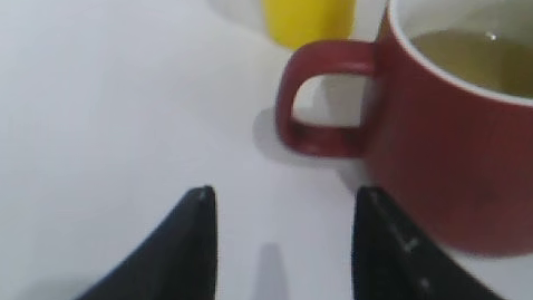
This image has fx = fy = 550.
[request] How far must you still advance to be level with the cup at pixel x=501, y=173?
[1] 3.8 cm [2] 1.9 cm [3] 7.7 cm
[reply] [1]
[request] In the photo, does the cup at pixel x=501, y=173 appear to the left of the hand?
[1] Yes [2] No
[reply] [2]
